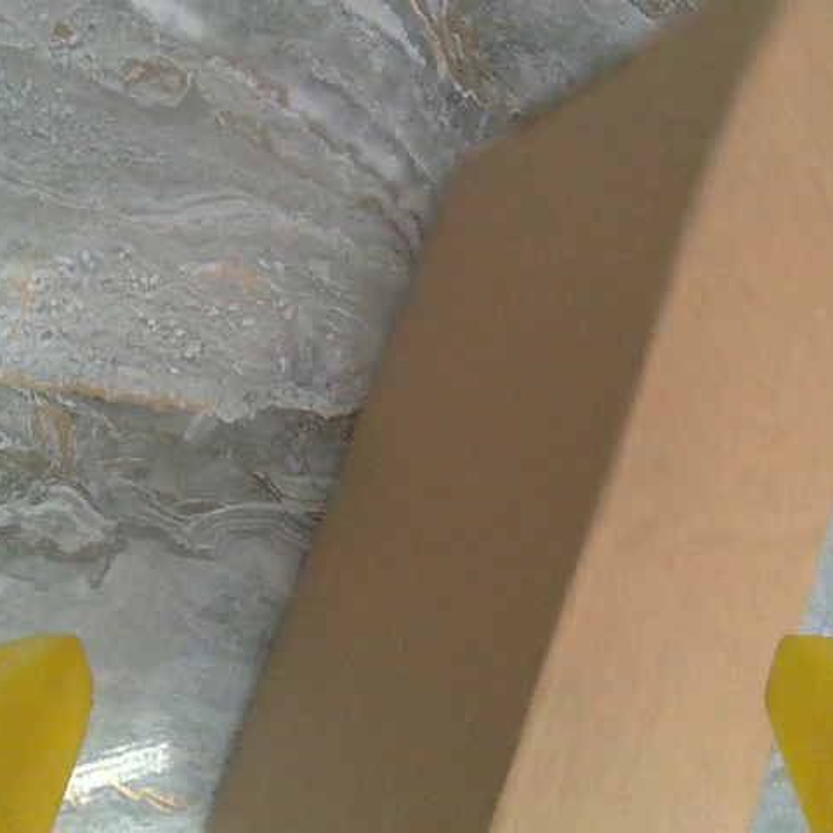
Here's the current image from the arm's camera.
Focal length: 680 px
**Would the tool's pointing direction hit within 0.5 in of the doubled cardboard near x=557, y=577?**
No

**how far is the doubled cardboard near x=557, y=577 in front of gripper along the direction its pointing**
About 3.2 cm

